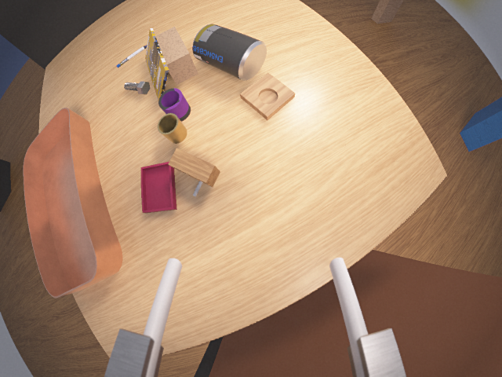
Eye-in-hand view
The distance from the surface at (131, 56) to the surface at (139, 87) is 0.14 meters.
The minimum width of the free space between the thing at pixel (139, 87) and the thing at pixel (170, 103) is 0.07 meters.
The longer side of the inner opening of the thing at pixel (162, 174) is 0.07 meters.
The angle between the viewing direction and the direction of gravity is 9 deg.
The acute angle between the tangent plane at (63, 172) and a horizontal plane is 0 deg.
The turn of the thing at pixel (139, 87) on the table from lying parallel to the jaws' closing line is 19 deg.
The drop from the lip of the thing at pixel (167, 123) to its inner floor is 0.04 meters.
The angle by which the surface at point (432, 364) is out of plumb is 0 deg.
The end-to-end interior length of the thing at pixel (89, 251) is 0.34 meters.
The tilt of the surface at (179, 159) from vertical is 90 deg.
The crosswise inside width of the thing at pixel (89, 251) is 0.20 meters.
